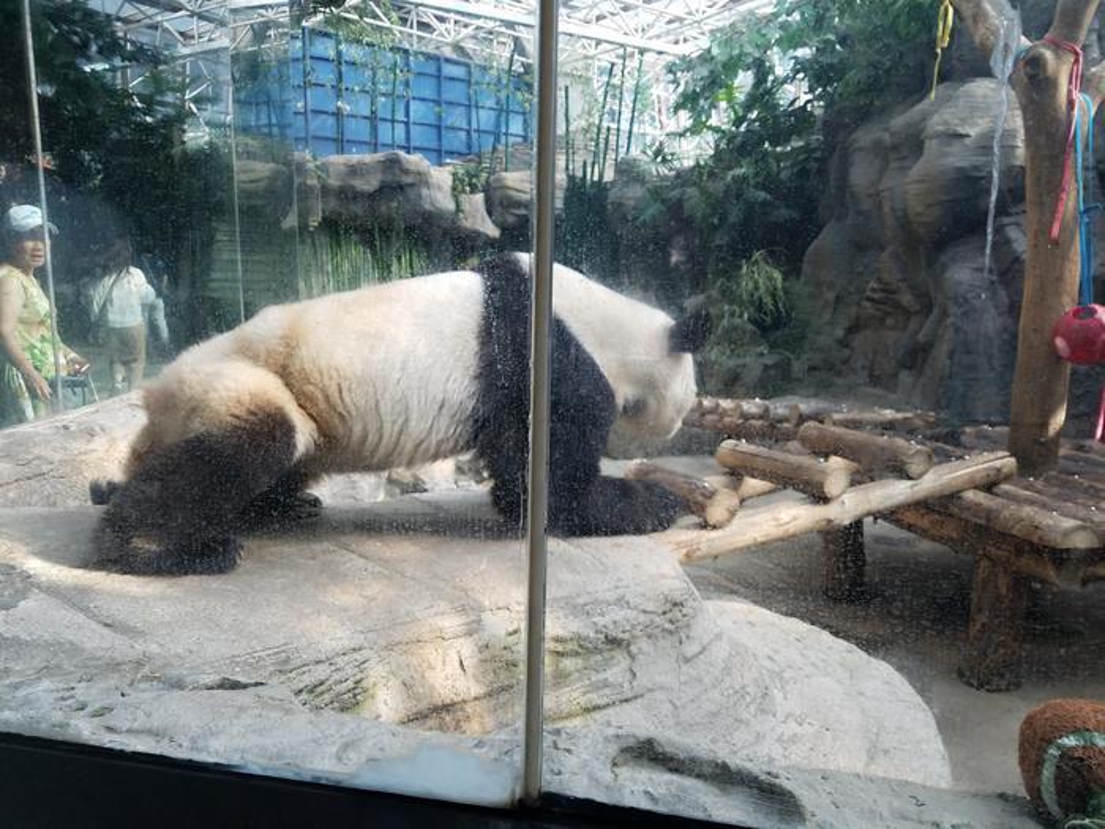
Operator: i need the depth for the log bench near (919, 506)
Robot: The depth is 3.04 meters.
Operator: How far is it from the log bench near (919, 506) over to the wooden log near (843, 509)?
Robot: Around 0.19 meters, point to point.
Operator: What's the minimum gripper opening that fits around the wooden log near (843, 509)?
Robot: Roughly 0.08 meters.
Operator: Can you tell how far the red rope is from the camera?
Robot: Estimated at 2.85 meters.
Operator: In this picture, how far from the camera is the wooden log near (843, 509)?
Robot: Depth: 3.11 meters.
